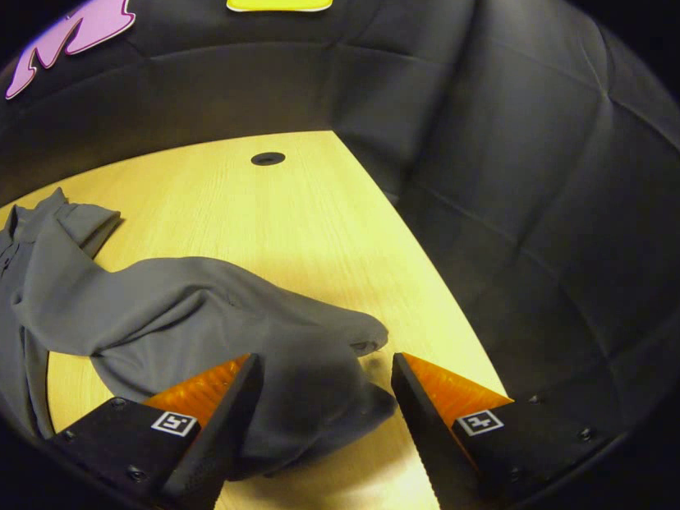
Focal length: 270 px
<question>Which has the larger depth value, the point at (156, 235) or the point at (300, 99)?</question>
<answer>My answer is the point at (300, 99).</answer>
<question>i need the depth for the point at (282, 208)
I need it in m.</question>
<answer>Close to 0.261 m.</answer>
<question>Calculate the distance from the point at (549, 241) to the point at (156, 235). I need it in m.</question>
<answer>They're about 0.489 m apart.</answer>
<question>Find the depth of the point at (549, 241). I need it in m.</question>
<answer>I'd estimate 0.288 m.</answer>
